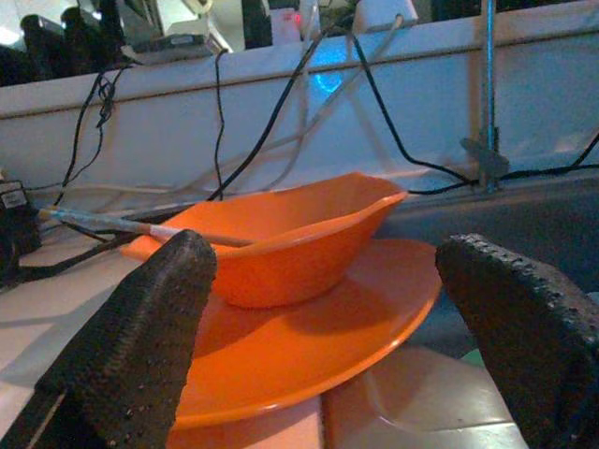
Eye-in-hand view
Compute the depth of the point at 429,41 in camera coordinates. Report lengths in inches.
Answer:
19.7 inches
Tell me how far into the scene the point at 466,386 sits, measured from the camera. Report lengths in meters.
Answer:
0.164 meters
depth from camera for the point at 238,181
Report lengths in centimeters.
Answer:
57.6 centimeters
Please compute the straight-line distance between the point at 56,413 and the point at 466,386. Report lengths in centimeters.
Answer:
15.9 centimeters
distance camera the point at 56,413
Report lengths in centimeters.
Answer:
5.3 centimeters
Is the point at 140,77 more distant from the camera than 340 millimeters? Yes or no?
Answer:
yes
